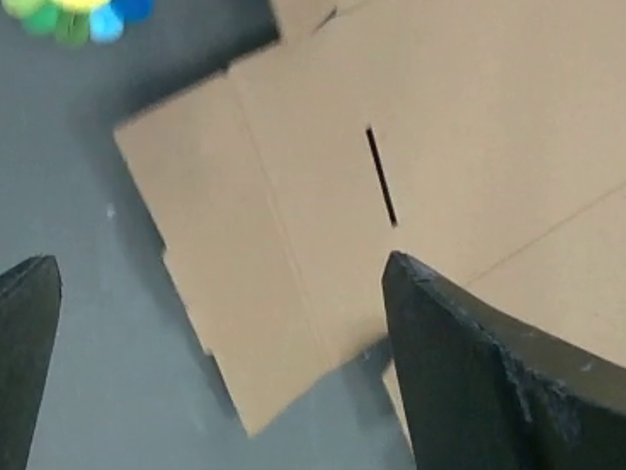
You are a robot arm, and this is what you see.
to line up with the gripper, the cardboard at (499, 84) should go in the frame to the left.
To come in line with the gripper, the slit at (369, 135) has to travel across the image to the left.
